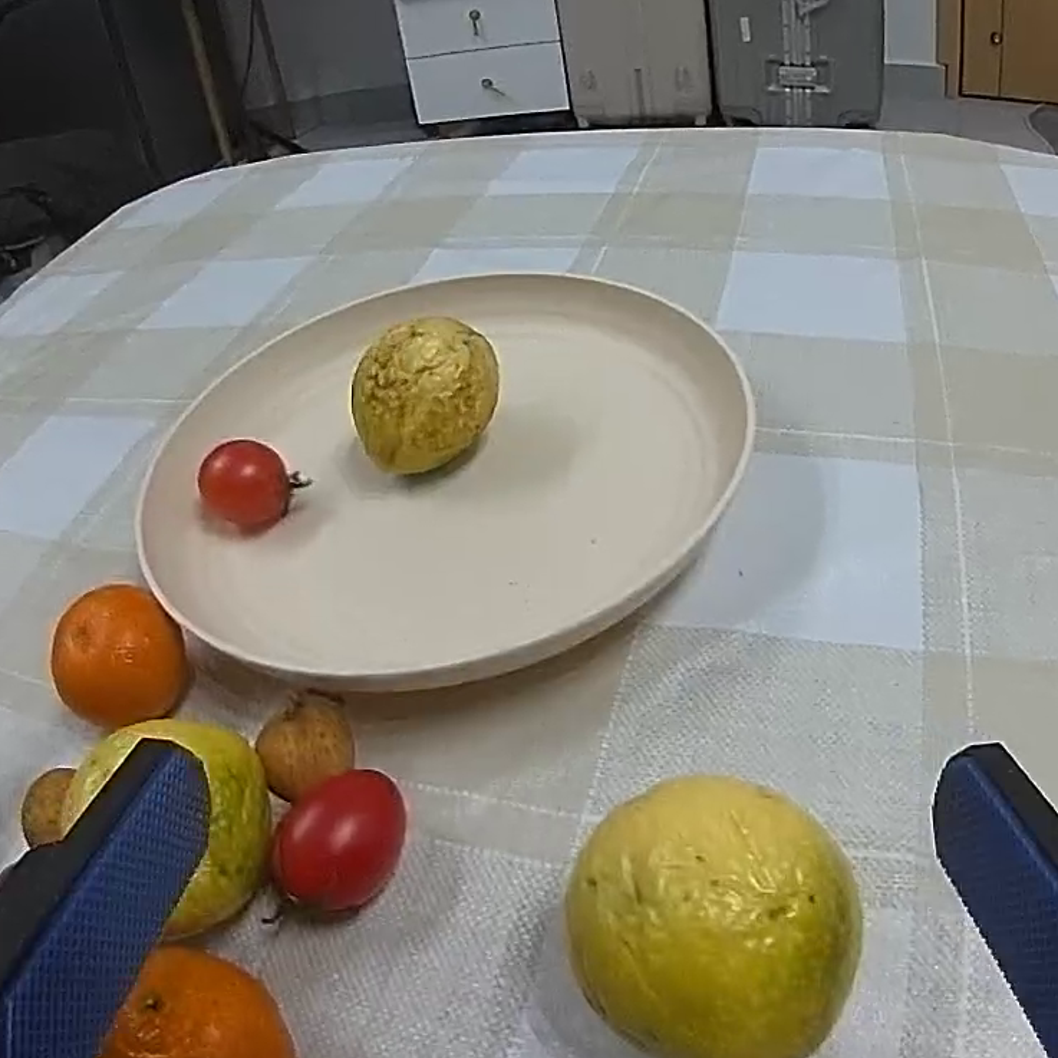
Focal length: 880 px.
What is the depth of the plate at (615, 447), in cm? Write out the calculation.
Physical span ~ 19.4 cm
Opposite edges: (148, 581), (747, 381)
Span in the image = sqrt((747 - 148)**2 + (581 - 381)**2) = 632 px
Distance from the camera = focal length * physical span / span in the image = 880 * 19.4 / 632 = 27.0 cm
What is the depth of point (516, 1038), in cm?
15.8
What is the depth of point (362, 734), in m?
0.222
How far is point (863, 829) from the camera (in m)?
0.184
